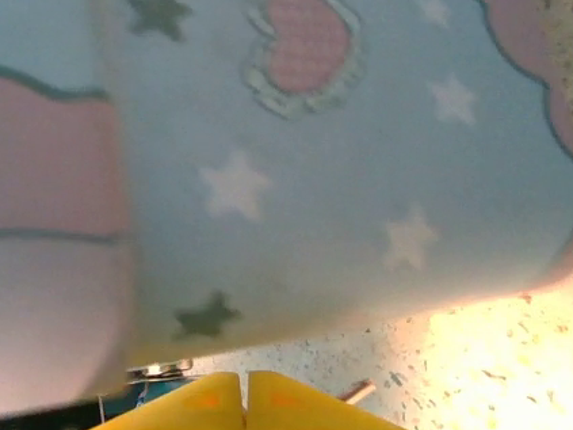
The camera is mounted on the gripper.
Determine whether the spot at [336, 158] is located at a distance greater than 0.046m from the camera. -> Yes
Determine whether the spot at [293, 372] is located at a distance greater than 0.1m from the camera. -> Yes
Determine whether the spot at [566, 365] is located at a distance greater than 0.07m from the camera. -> Yes
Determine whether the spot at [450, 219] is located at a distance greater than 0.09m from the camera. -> No
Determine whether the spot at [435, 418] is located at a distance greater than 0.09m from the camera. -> Yes
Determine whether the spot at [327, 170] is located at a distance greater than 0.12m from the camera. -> No
